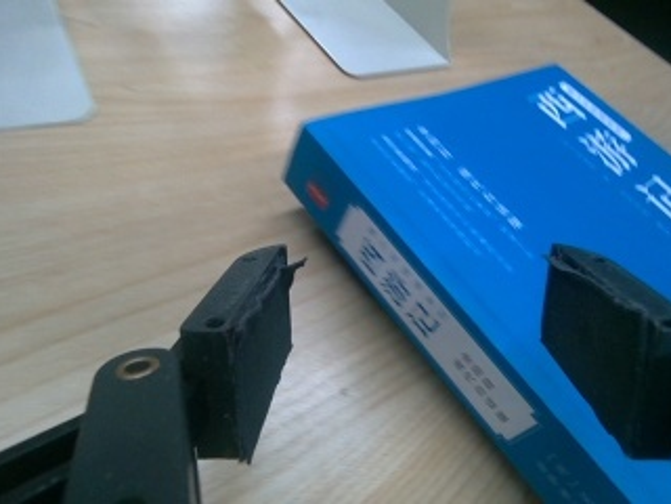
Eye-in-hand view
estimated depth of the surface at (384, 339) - 169 mm
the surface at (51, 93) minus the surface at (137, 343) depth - 52 mm
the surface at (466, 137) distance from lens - 180 mm
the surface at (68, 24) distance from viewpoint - 230 mm
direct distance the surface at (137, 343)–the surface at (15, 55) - 149 mm
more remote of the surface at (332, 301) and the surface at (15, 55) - the surface at (15, 55)
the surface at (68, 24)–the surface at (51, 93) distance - 55 mm
